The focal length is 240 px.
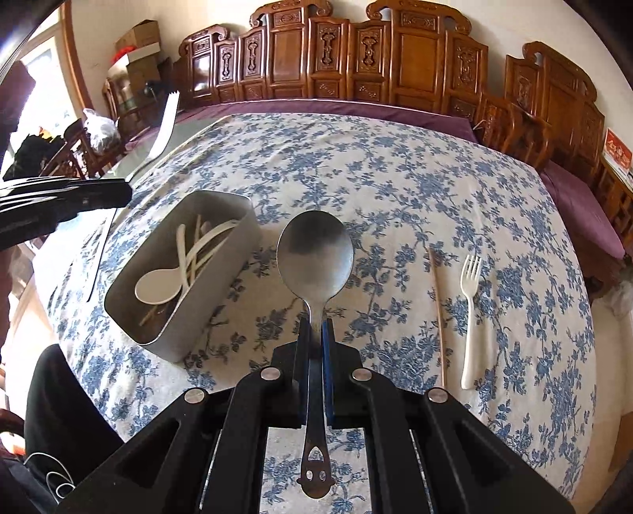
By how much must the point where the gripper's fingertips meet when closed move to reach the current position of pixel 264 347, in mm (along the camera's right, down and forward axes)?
(-50, 41, 95)

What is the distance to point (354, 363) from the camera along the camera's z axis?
90 millimetres

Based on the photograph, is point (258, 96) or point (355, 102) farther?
point (258, 96)

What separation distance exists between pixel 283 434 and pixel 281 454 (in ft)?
0.062

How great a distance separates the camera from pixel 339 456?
0.517ft

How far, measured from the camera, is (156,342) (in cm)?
17.8

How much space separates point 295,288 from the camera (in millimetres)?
137

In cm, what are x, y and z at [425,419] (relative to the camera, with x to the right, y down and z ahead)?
(3.4, 4.7, 5.9)

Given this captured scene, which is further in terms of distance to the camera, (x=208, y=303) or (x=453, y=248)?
(x=453, y=248)

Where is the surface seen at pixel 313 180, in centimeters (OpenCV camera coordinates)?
(-0.2, -13.9, 37.6)

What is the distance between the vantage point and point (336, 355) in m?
0.093

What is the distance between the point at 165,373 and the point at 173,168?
484 millimetres

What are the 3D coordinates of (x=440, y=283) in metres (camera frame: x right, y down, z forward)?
(0.141, 0.019, 0.250)

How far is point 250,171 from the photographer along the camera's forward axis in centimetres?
41.0

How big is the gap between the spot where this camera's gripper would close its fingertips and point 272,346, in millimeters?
111

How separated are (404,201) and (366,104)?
925 mm

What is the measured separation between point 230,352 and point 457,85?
1330mm

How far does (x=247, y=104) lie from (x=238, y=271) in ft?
4.276

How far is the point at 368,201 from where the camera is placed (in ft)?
1.114

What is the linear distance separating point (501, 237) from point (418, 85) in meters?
1.033

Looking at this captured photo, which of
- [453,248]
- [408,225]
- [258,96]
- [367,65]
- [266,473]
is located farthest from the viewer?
[258,96]

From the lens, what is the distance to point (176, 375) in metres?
0.206

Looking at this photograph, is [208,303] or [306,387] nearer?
[306,387]

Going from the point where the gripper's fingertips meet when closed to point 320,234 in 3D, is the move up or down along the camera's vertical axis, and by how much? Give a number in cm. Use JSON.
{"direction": "up", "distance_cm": 5.6}

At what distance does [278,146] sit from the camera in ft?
1.552

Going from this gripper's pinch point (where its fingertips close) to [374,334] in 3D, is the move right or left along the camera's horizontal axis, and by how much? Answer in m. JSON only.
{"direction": "right", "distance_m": 0.055}

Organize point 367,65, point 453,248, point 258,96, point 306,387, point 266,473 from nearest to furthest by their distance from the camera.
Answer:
point 306,387 < point 266,473 < point 453,248 < point 367,65 < point 258,96
